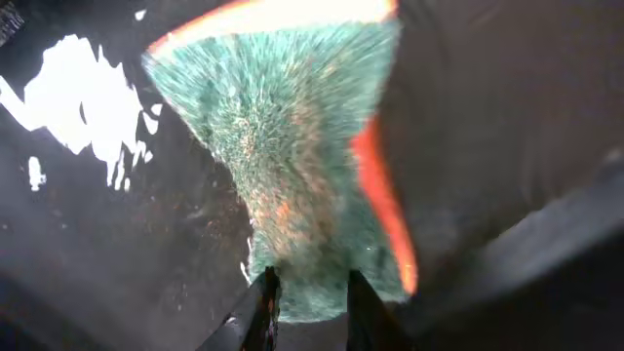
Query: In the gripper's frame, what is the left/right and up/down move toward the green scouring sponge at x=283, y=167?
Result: left by 0.8 centimetres / up by 3.1 centimetres
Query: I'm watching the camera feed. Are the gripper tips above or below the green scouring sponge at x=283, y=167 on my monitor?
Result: below
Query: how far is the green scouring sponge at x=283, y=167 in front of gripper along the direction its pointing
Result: 2.0 centimetres
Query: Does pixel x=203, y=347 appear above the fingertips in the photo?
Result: no
